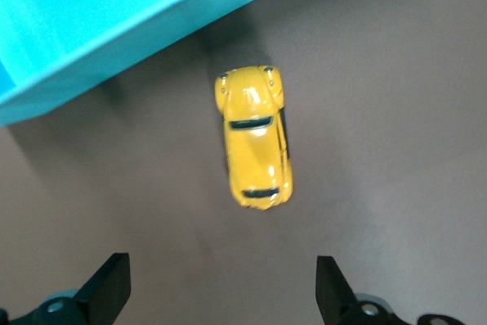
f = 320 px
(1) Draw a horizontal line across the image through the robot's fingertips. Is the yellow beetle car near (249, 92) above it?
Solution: Yes.
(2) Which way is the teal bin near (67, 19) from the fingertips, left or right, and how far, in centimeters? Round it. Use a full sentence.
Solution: I need to move sideways to line up with the teal bin near (67, 19), and the move is 12 cm left.
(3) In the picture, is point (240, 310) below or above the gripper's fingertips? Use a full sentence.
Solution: In the picture, point (240, 310) is below the gripper's fingertips.
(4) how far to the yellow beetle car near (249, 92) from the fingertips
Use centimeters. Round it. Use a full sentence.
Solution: Measured at the fingertips, my distance to the yellow beetle car near (249, 92) is 12 cm.
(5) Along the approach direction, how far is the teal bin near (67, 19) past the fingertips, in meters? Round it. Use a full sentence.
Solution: Along the tool axis, the teal bin near (67, 19) sits beyond the tool tip by 0.09 m.
